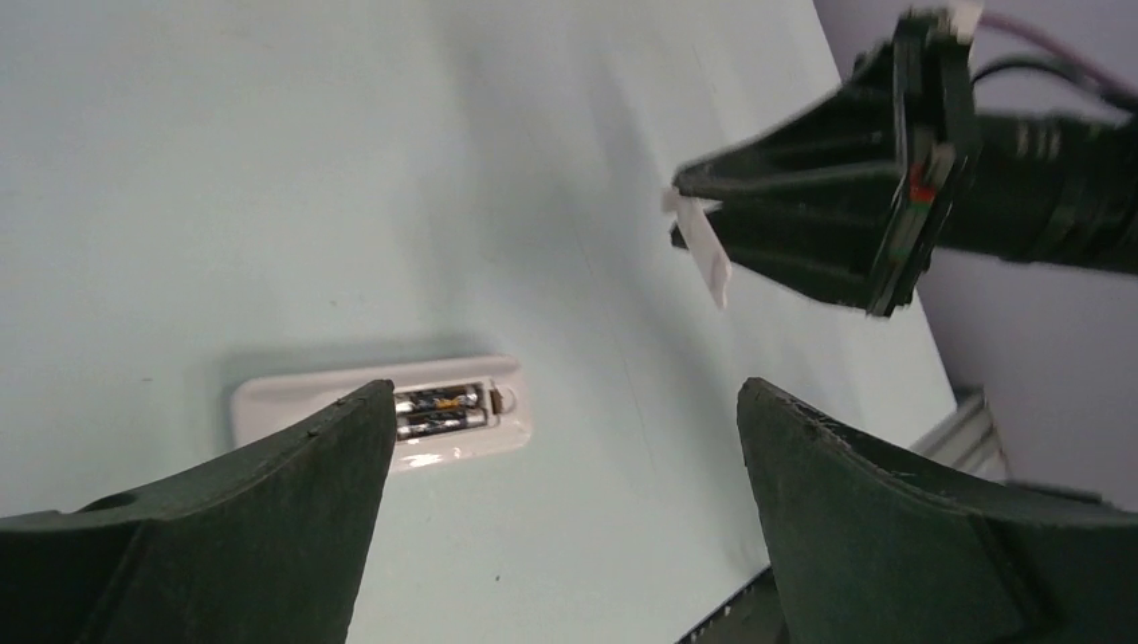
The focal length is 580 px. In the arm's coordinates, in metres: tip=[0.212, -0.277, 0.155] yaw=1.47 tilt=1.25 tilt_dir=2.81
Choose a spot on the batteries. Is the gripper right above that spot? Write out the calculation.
Batteries: at (440, 403)
Spot straight below the gripper: (388, 444)
Gap right in the picture ≈ 0.016 m
Gap up in the picture ≈ 0.018 m
Picture right, in the arm's axes = (cos(yaw), sin(yaw)) = (cos(1.47), sin(1.47)) = (0.101, 0.995)
Picture up, in the arm's axes = (-sin(yaw), cos(yaw)) = (-0.995, 0.101)
Move = gap right × picture right + gap up × picture up = 0.016 × (0.101, 0.995) + 0.018 × (-0.995, 0.101) = (-0.016, 0.018) m
Target = tip + move = (0.212, -0.277) + (-0.016, 0.018) = (0.196, -0.259) m
Distance to move = √((-0.016)² + 0.018²) = 0.024 m
Lined up (within 0.02 m)? 0.024 ≥ 0.02, so no
